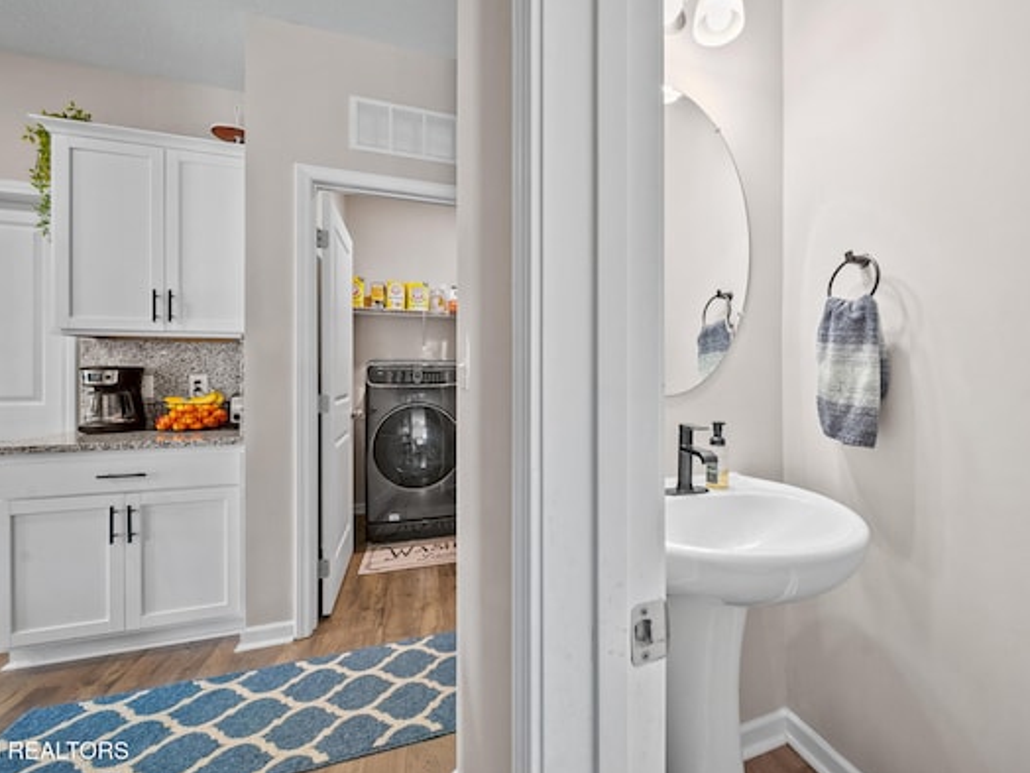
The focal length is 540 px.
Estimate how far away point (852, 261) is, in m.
1.388
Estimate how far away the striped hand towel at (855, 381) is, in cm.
134.2
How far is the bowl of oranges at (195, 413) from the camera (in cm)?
255.9
